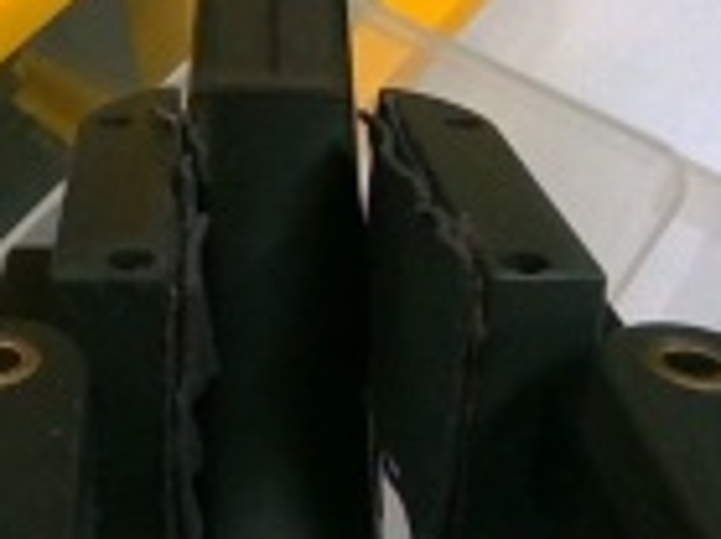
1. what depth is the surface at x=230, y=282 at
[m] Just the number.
0.090
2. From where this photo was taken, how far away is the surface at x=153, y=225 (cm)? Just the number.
8.0
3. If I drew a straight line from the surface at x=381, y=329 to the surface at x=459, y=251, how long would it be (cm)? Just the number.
1.5
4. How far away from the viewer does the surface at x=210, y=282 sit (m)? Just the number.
0.090
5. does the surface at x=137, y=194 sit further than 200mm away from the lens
no
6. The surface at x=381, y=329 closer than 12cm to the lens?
yes
